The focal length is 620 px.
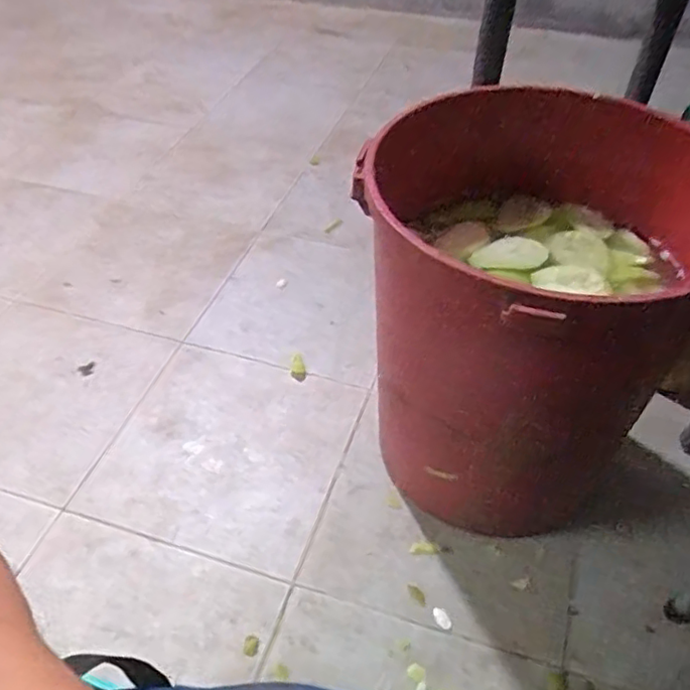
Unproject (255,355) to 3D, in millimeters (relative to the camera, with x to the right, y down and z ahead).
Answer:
(-172, 20, 1206)

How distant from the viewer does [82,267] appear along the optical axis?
142.0cm

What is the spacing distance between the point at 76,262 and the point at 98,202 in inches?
9.93

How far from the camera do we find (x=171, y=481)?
3.367 ft

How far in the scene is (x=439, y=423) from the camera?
2.623ft

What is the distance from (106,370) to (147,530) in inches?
15.16

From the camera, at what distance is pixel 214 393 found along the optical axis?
1161 mm

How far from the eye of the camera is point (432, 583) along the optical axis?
0.913m

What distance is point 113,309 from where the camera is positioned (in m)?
1.324

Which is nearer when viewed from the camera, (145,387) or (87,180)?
(145,387)

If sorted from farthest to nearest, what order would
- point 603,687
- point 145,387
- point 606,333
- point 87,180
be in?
1. point 87,180
2. point 145,387
3. point 603,687
4. point 606,333

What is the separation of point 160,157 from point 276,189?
0.379 meters

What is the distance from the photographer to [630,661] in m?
0.851

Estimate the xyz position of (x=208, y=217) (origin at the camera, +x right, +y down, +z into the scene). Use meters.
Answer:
(-0.343, -0.320, 1.590)

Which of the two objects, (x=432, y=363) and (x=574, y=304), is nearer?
(x=574, y=304)

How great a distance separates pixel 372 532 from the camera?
958 millimetres

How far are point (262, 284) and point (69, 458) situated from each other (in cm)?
52.1

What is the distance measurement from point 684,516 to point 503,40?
3.784 feet

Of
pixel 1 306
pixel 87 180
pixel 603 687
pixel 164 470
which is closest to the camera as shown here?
pixel 603 687

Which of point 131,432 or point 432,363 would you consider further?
point 131,432

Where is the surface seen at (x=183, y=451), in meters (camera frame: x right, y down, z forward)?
(-0.274, 0.182, 1.065)

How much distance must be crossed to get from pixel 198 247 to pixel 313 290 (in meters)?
0.334

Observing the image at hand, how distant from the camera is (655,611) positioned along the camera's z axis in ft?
2.916
